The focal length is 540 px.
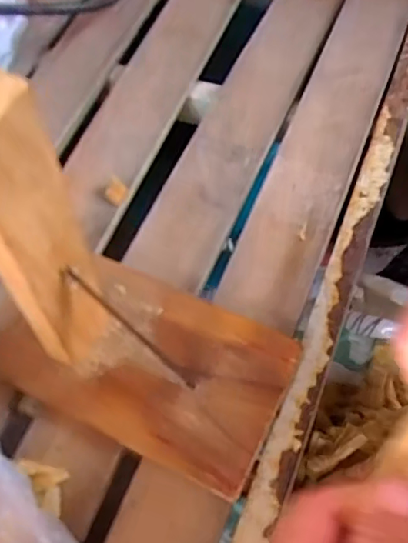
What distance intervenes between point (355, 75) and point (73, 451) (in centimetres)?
35.8

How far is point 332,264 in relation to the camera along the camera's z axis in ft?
1.196

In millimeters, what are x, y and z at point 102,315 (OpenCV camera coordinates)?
(-63, 30, 350)

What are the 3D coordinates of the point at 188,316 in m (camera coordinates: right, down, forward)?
(-0.009, 0.030, 0.346)

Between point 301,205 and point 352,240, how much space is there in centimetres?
4.7

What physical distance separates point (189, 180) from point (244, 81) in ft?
0.365

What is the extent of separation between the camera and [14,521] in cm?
26.1

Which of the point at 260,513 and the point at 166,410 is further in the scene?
the point at 166,410

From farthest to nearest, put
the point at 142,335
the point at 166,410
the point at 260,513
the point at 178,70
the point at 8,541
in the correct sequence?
the point at 178,70
the point at 142,335
the point at 166,410
the point at 260,513
the point at 8,541

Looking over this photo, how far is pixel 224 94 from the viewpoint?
18.53 inches

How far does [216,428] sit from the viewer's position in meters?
0.302

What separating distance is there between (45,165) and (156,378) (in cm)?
14.2

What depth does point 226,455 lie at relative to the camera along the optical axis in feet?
0.961

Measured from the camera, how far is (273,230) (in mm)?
387

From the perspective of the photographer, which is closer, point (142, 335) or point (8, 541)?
point (8, 541)

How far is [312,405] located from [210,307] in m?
0.090

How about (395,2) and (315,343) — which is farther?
(395,2)

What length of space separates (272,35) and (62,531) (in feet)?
1.411

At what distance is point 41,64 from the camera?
53.7 cm

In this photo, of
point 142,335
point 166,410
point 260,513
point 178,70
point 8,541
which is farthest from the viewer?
point 178,70

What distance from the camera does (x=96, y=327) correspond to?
0.346 meters

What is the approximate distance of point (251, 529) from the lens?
10.97 inches

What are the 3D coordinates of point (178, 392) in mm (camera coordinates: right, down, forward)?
(-15, 72, 317)
